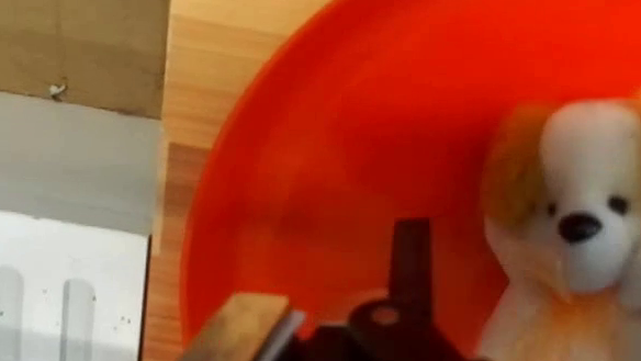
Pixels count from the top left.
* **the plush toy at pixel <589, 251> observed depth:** 17 centimetres
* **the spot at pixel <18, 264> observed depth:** 22 centimetres
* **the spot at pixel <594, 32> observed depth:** 17 centimetres
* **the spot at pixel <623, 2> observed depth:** 17 centimetres
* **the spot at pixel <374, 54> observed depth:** 19 centimetres
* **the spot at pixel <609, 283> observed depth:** 17 centimetres
